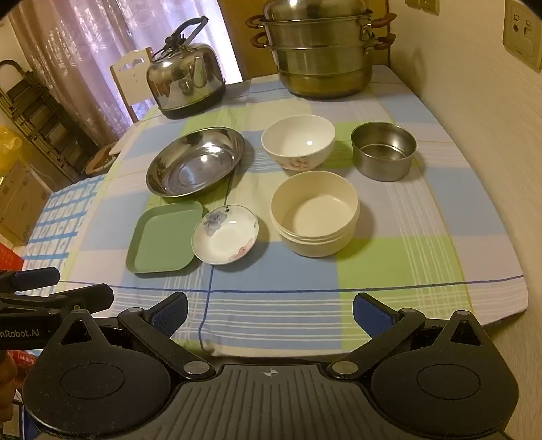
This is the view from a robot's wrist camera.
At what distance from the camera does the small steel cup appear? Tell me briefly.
Roughly 41.4 centimeters.
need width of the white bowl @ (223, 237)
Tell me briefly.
roughly 10.0 centimeters
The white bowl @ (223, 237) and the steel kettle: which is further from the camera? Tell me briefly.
It's the steel kettle.
